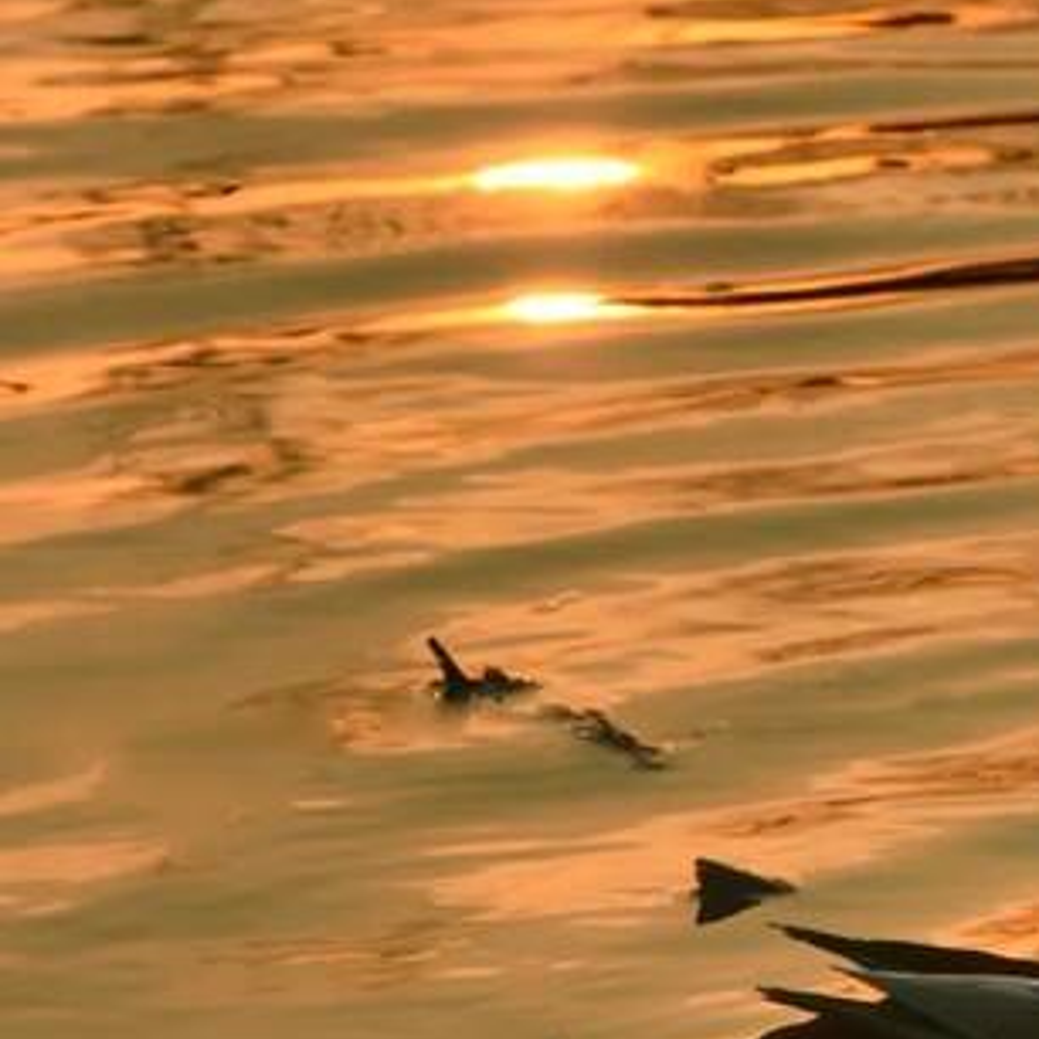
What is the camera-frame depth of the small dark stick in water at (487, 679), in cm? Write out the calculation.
Edge pixels: (424, 644), (536, 694)
Actual size across the line of sight ≈ 22.0 cm
Size in the image = √((536 - 424)² + (694 - 644)²) = 123 px
Focal length ≈ 6450 px
Depth = focal length · actual size / size in the image = 6450 · 22.0 / 123 = 1153.7 cm
